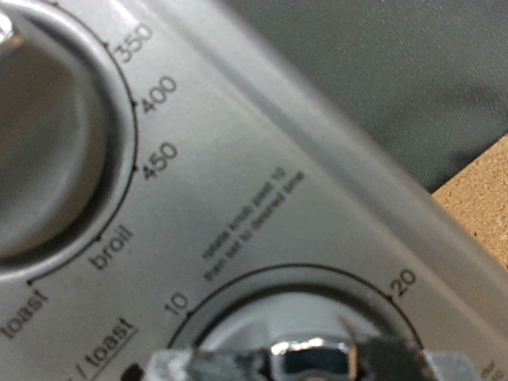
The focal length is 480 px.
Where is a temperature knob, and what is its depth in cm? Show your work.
Location: (40, 143)
Endpoints: (53, 42), (53, 237)
Size in pixels = 237 − 42 = 195 px
Actual size ≈ 2.7 cm
Depth = focal length × actual size / size in pixels = 480 × 2.7 / 195 = 6.6 cm
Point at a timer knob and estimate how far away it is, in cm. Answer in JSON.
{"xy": [304, 315], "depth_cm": 7.1}
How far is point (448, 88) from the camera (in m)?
0.333
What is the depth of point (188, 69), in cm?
7.2
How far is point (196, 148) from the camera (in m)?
0.072
